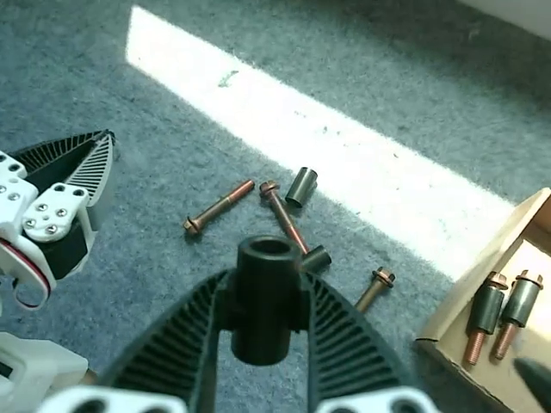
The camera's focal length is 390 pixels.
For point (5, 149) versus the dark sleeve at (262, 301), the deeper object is point (5, 149).
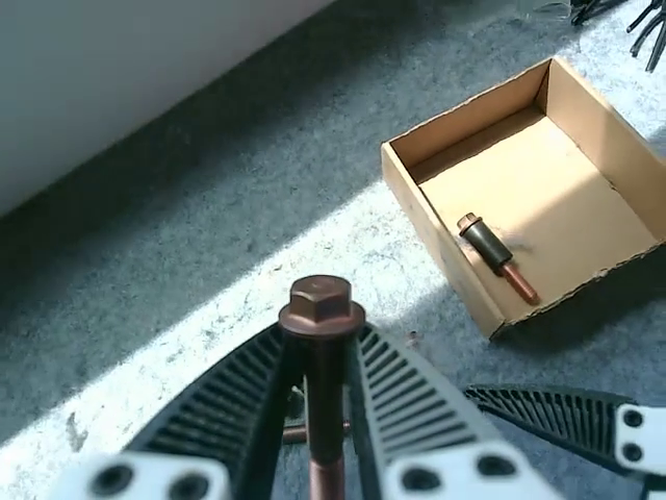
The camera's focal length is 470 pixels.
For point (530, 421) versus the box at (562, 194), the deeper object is the box at (562, 194).
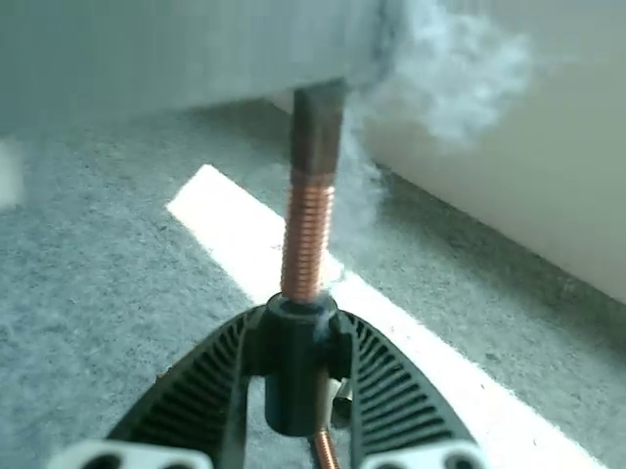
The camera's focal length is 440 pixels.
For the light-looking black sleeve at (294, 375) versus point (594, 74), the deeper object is point (594, 74).
